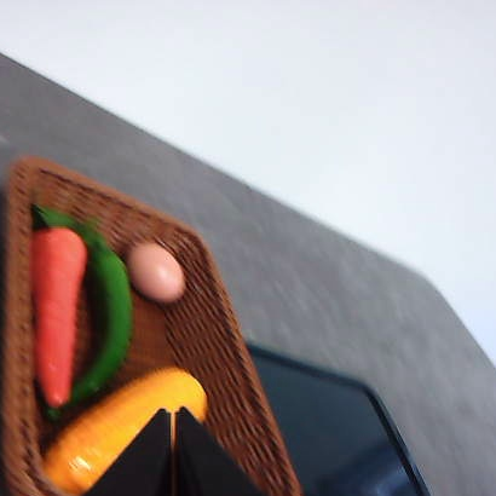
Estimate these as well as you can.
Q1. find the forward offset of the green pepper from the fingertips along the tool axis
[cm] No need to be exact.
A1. 26 cm.

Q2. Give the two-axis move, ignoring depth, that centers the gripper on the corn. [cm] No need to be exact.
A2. 3 cm to the left; 11 cm down.

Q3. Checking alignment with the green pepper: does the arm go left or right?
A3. Left.

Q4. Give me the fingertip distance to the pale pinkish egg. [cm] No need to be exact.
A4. 35 cm.

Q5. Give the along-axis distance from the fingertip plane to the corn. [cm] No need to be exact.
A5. 16 cm.

